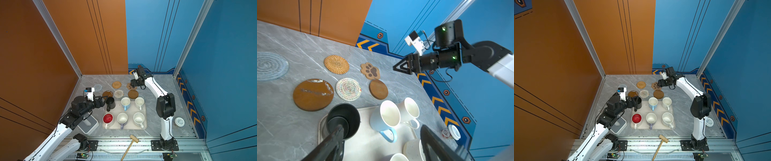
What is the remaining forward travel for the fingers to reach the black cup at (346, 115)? Roughly 151 millimetres.
